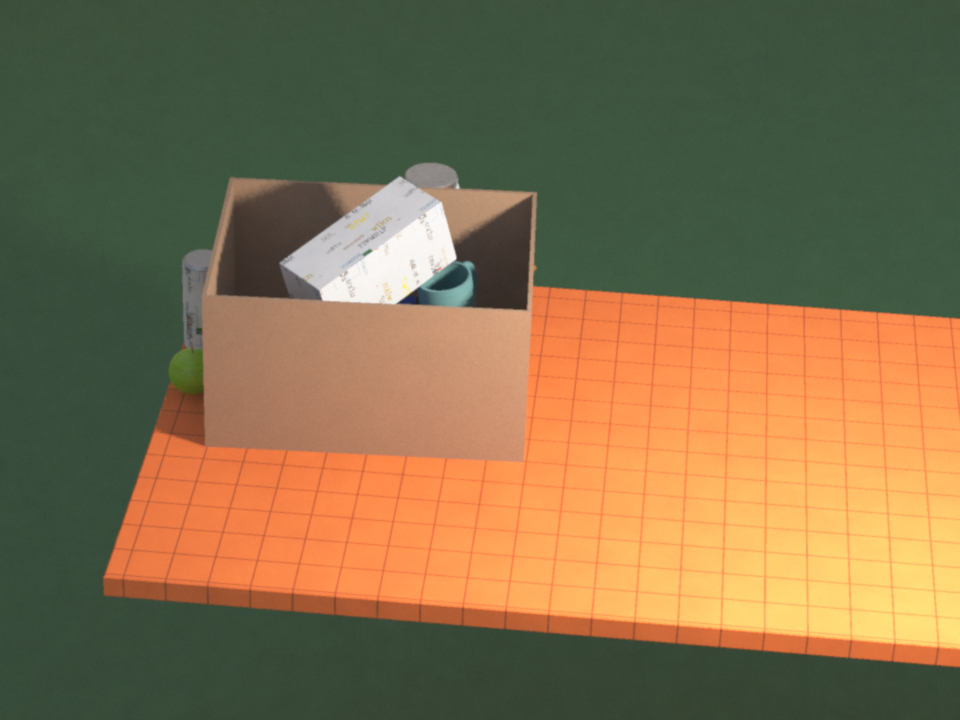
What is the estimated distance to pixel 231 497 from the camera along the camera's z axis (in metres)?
3.409

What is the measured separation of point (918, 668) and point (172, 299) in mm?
1623

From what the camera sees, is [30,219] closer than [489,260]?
No

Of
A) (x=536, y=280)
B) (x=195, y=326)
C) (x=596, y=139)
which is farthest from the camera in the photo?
(x=596, y=139)

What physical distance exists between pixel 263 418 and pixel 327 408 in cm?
8.2

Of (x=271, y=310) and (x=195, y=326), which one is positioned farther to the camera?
(x=195, y=326)

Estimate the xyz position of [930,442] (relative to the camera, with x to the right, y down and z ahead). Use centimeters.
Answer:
(57.5, 10.5, 356.2)

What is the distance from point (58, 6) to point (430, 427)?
3009mm

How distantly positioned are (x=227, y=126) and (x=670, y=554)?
103.69 inches

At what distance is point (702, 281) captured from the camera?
17.387 ft

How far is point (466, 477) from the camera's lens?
3.462 meters

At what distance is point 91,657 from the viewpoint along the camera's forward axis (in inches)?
168.71

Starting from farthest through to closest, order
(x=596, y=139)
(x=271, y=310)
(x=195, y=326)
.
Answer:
1. (x=596, y=139)
2. (x=195, y=326)
3. (x=271, y=310)

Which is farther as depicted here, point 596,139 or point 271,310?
point 596,139

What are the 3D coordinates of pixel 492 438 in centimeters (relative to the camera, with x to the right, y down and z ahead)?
(1.6, 9.8, 347.6)

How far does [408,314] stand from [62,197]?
2.245 m

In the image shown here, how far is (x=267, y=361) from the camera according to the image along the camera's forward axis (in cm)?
342.8

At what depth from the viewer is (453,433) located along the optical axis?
347.4cm

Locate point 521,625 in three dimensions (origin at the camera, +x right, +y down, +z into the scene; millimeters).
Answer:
(48, 309, 3249)

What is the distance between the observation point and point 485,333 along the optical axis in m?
3.394

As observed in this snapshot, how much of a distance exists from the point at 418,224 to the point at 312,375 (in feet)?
0.747

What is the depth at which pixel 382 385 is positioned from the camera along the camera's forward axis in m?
3.440

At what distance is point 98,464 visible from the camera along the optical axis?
4721 millimetres
